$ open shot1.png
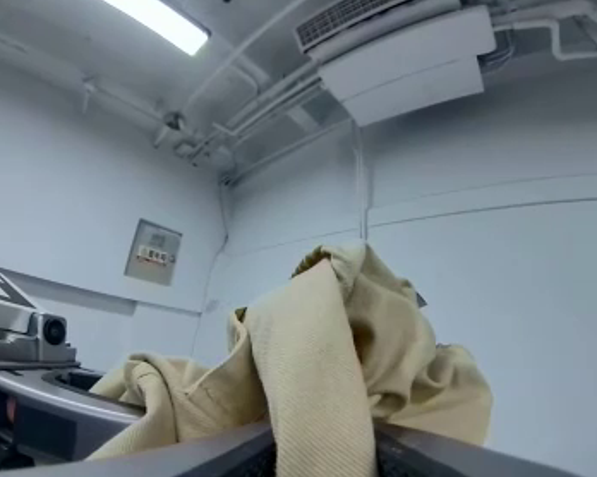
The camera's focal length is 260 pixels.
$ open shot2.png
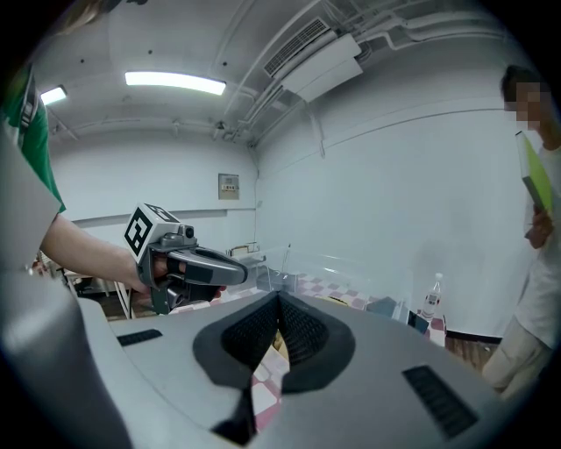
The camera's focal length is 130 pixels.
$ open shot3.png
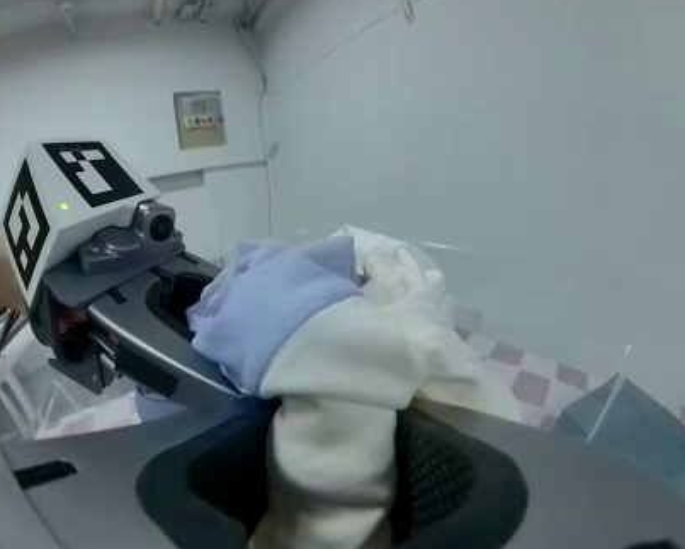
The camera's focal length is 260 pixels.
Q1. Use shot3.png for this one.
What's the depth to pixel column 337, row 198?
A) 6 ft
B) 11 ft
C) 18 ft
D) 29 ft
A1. A

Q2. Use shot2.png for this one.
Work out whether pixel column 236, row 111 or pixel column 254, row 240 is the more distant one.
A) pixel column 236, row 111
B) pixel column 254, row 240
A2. B

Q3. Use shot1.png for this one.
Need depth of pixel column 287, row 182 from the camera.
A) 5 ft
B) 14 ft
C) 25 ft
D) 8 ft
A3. D

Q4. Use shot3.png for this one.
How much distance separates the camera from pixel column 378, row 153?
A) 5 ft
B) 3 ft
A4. A

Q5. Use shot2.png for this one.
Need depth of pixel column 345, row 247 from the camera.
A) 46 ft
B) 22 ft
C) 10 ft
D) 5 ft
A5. D

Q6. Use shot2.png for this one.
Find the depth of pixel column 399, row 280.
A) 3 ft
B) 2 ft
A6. A

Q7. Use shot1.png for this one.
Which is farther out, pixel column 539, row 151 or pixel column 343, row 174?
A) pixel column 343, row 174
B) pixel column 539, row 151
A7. A

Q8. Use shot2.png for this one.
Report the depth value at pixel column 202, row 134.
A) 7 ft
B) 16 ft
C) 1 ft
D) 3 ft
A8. A

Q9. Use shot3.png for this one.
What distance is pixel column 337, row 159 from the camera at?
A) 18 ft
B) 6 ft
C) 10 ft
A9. B

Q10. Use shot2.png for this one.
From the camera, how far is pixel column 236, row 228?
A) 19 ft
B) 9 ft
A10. B

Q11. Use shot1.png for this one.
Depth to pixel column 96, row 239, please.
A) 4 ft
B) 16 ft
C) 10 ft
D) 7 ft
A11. D

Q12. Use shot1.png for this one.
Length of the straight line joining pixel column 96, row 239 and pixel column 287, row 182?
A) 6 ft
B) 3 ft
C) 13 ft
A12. A

